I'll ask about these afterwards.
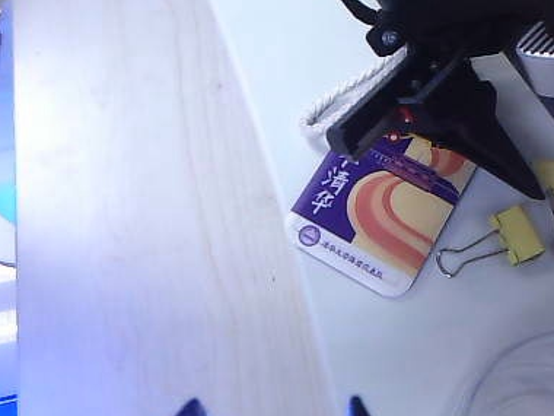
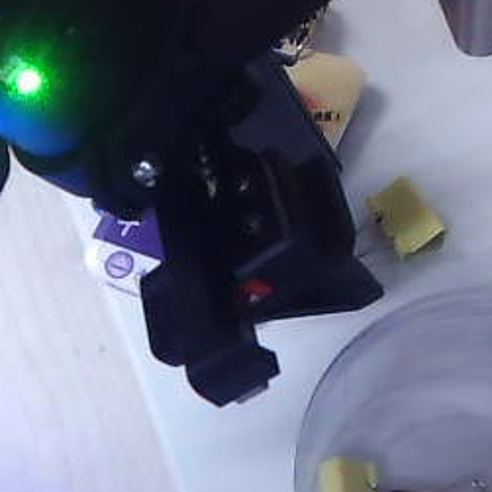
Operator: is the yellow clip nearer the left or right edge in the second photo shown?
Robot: right
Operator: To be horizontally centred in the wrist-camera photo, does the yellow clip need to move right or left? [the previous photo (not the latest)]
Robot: left
